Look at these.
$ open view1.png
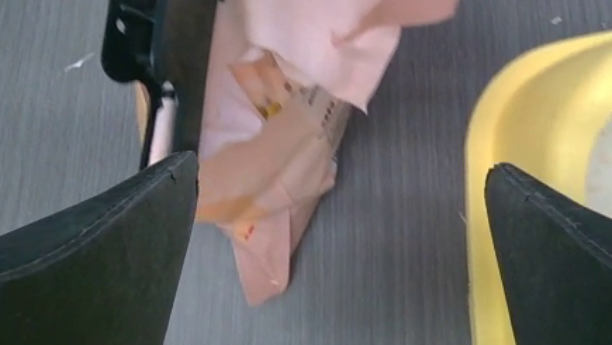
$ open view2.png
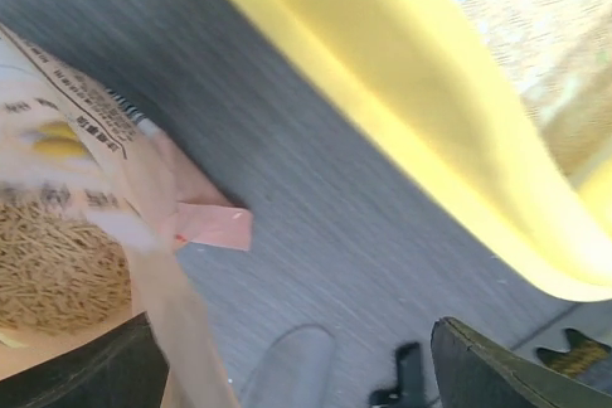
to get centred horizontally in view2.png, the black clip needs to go left.
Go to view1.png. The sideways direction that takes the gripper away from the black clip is right.
